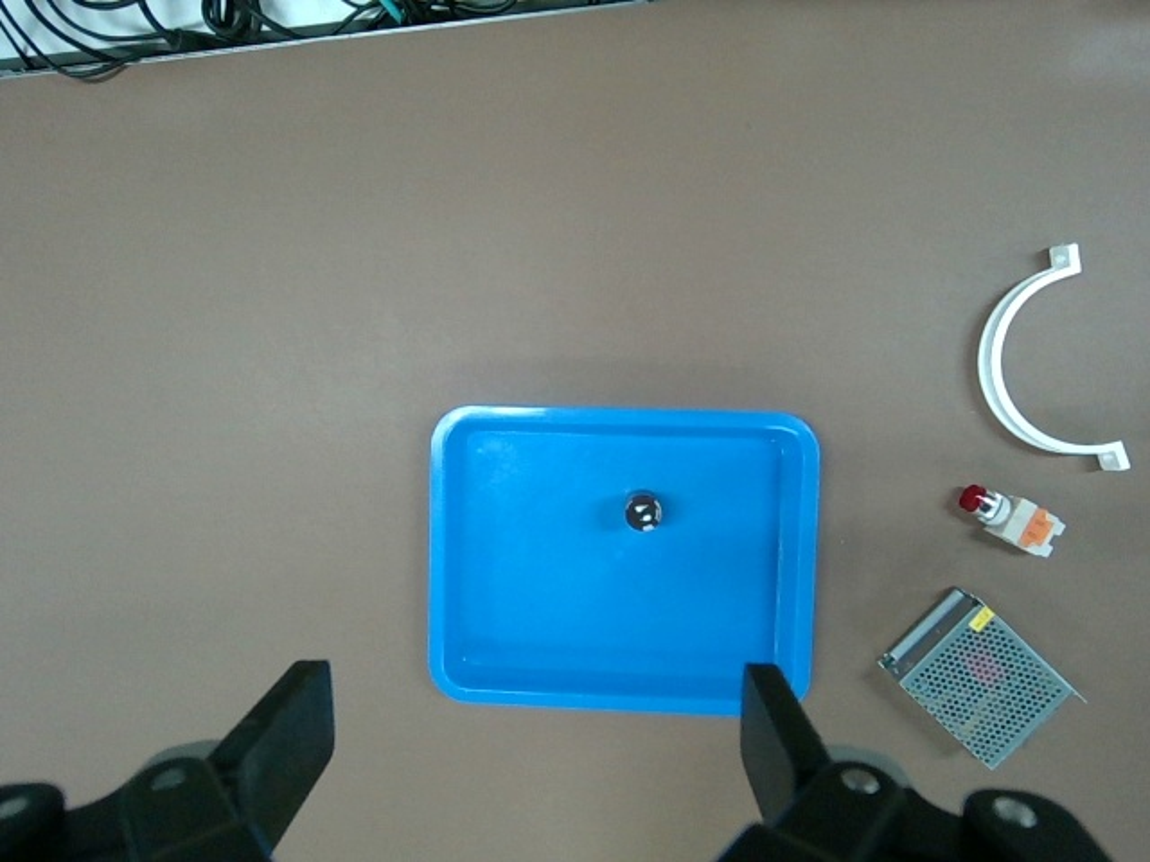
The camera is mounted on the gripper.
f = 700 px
27 inches of clearance, enough for the blue tray @ [565, 606]?
=> yes
